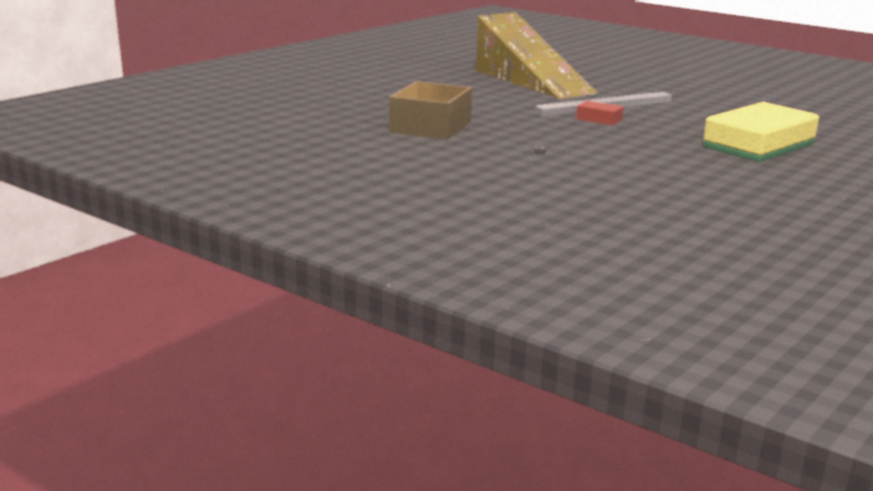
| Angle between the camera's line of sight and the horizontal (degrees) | 22 |
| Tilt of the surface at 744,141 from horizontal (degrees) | 90 |
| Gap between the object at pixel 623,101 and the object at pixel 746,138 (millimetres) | 124 |
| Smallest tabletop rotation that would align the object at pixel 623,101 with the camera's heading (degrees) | 63 |
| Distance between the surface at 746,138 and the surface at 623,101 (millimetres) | 192 |
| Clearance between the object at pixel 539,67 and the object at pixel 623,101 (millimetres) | 38 |
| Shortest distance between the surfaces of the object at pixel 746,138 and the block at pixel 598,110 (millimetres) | 98 |
